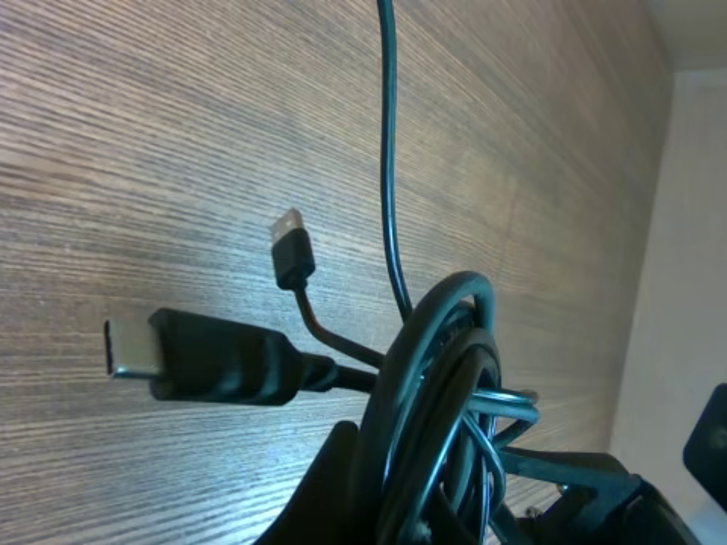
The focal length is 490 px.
the spot at pixel <53, 432> observed depth (m): 0.184
Euclidean the spot at pixel <549, 368>–the spot at pixel <53, 432> (m): 0.477
distance from camera to the spot at pixel <370, 52> (m): 0.275
